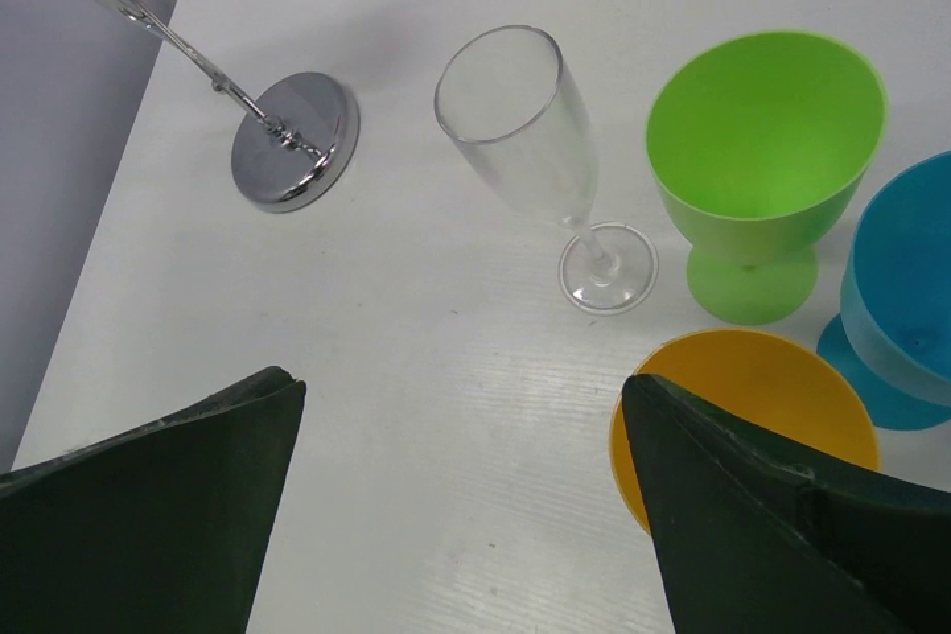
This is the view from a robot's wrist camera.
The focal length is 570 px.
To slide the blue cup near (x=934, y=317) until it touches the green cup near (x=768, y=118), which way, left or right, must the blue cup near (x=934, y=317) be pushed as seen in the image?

Left.

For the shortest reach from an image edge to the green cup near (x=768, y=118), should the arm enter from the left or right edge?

Right.

